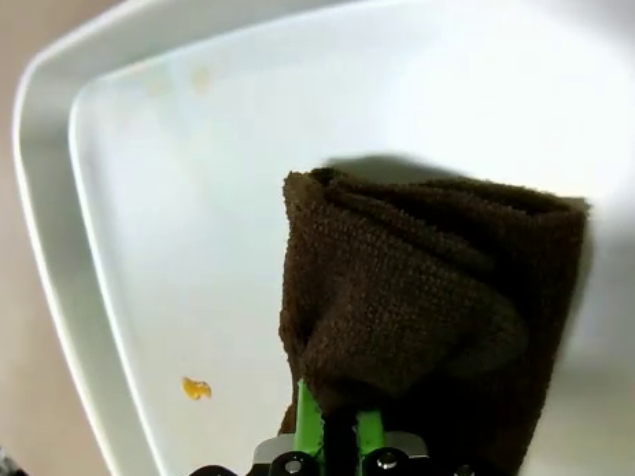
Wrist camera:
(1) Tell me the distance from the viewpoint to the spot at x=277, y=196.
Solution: Close to 16.5 centimeters.
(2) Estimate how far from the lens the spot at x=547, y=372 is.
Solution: Estimated at 12.0 centimeters.
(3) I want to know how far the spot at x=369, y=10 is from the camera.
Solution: Estimated at 12.7 centimeters.
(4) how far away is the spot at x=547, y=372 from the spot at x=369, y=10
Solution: 10.8 centimeters
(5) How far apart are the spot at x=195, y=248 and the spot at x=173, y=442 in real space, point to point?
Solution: Around 13.0 centimeters.
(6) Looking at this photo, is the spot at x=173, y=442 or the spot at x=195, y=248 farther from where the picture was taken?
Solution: The spot at x=173, y=442, I'd say.
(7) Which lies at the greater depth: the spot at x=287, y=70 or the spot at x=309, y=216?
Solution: The spot at x=287, y=70, it's more distant.
